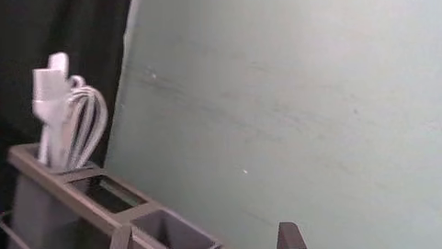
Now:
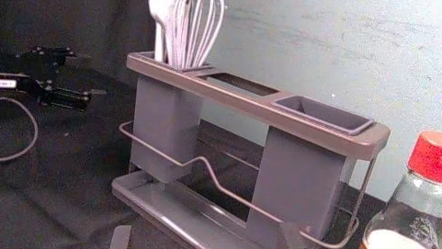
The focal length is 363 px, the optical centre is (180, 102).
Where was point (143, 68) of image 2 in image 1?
[22, 166]
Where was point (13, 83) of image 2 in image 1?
out of view
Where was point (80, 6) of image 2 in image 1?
[5, 62]
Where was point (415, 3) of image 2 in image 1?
[315, 96]
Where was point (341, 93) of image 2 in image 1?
[252, 170]
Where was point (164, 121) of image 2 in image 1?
[39, 219]
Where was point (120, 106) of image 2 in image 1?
hidden
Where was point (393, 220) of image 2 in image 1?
out of view
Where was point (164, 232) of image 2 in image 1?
out of view
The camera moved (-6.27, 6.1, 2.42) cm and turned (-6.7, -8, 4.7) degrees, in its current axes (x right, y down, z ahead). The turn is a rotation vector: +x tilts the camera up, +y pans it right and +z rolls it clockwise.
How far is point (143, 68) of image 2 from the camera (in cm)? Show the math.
Same point in image 1: (22, 166)
Lens distortion: small
Corrected for the turn = (22, 166) rotated by (6.7, 8, -4.7) degrees = (85, 131)
Parallax in y = 131 - 68 = 63 px
Pixels from centre = 131 - 102 = 29 px
Depth = (focal length · move down - pixels from centre · move ahead) / parallax = (363 · 6.1 - 29 · 2.42) / 63 = (2214.3 - 70.18) / 63 = 2144.12 / 63 = 34.0 cm
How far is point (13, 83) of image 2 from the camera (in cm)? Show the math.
Same point in image 1: out of view, so can't triangulate
Depth ≈ 39.9 cm
